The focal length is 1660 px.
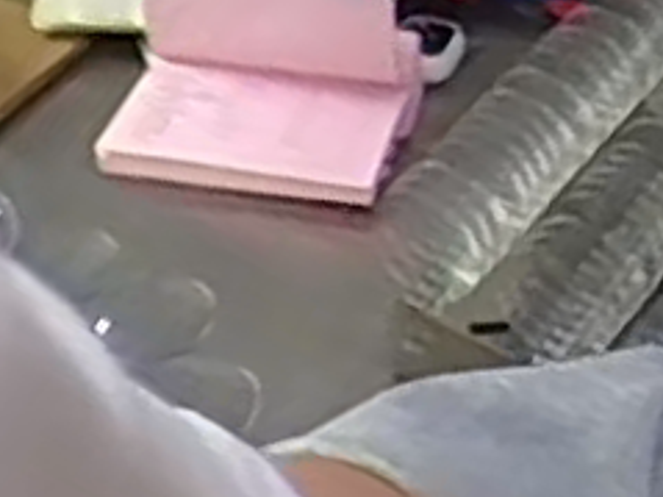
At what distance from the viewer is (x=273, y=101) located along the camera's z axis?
1065 mm

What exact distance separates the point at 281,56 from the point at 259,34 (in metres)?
0.020

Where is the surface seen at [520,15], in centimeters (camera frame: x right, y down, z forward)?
(13.7, -16.9, 119.4)

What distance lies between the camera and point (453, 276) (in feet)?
2.845

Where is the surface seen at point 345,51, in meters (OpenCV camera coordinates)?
(0.009, -0.126, 1.062)

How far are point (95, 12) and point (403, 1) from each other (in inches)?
8.30

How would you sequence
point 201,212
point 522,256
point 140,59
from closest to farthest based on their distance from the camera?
point 522,256 < point 201,212 < point 140,59

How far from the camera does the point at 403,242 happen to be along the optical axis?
2.844 feet

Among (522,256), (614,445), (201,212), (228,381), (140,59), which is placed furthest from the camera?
(140,59)

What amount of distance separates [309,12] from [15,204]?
217mm

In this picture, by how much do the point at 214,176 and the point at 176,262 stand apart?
6.8 centimetres

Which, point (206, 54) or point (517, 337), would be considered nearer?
point (517, 337)

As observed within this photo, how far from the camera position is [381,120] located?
105.9 centimetres

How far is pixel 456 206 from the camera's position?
0.856 metres

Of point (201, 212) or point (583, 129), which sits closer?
point (583, 129)

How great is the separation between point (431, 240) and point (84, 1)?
38.8 centimetres

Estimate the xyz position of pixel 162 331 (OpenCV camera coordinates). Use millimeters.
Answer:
(-95, 47, 956)

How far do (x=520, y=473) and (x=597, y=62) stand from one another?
656 mm

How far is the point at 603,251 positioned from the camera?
0.838 m

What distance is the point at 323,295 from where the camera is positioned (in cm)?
96.5

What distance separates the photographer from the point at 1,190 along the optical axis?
997 mm

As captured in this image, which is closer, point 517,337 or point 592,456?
point 592,456

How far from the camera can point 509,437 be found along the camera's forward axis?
1.077ft
